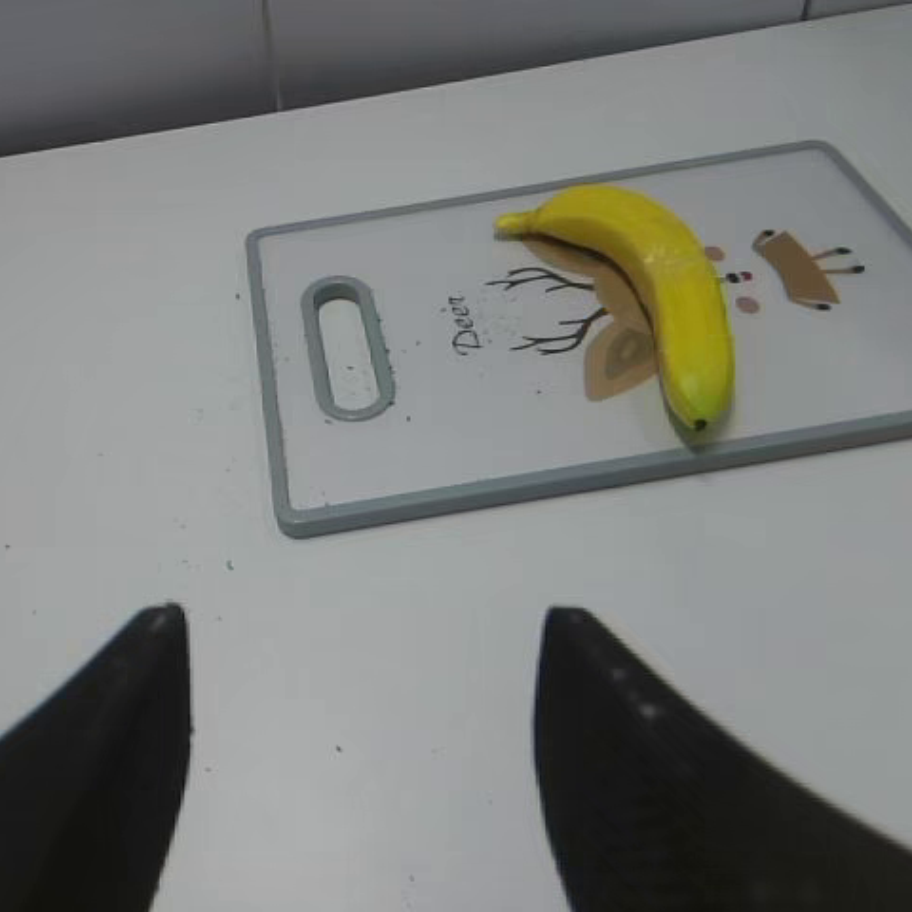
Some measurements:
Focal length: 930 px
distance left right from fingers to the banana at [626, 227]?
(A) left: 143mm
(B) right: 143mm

B

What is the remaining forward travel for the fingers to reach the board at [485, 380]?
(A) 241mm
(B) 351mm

B

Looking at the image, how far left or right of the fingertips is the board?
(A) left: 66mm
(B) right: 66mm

B

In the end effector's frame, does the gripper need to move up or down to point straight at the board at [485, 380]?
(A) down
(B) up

A

